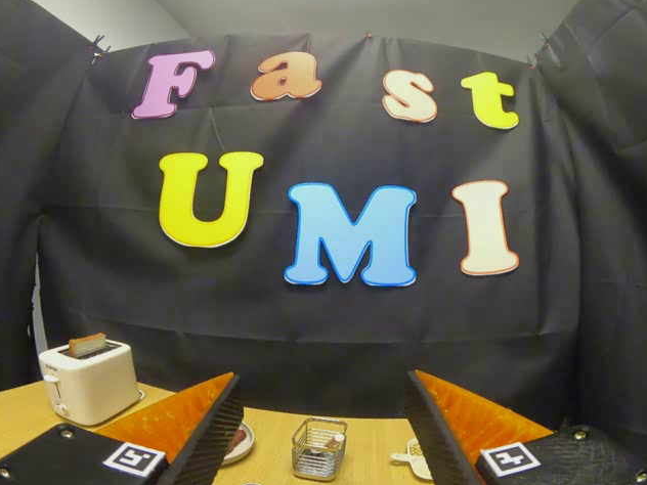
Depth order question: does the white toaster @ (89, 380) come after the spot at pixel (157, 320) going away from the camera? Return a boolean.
False
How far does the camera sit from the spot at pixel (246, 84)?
Its depth is about 92.9 cm.
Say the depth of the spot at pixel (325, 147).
The camera is 87.4 cm from the spot at pixel (325, 147).
